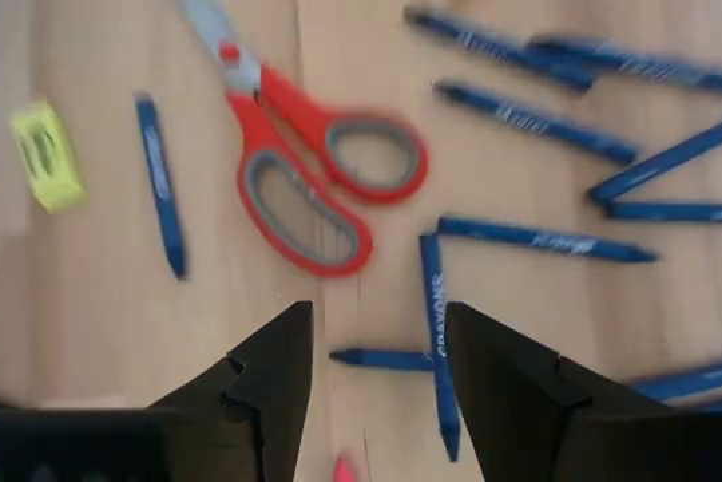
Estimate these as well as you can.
Q: Is a rightward move in the image the correct choice for getting from the scissors to the yellow eraser?
Options: no | yes
A: no
Q: Does nudging the scissors toward the left edge of the picture mean closing in on the yellow eraser sideways?
Options: no | yes
A: yes
